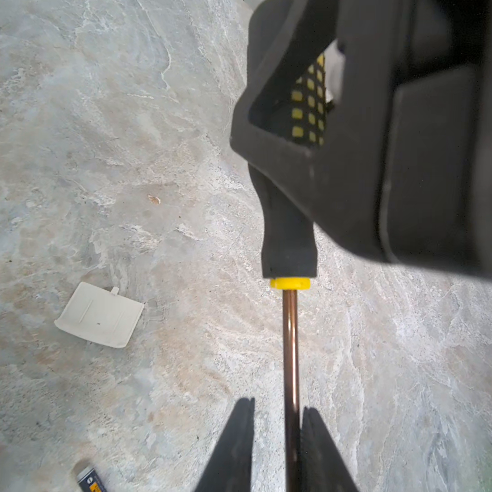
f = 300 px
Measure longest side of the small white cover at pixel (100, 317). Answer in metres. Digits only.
0.05
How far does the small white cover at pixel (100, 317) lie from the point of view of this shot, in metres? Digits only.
0.23
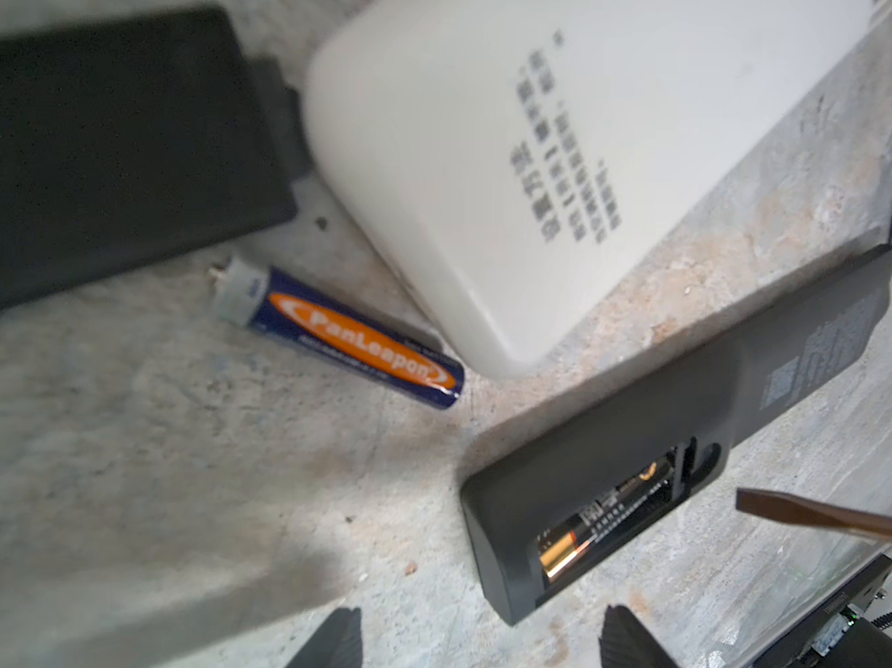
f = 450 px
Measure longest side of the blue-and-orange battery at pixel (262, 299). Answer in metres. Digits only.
0.04
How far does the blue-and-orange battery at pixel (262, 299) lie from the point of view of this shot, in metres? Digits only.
0.06
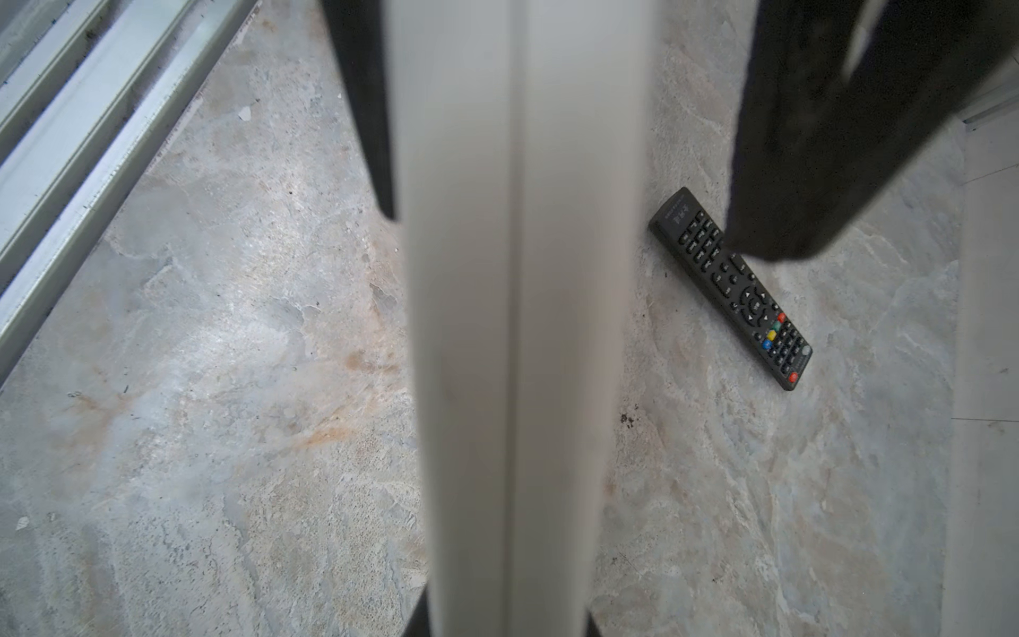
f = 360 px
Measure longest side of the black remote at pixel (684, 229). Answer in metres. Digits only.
0.18
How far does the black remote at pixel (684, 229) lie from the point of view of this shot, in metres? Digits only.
0.27
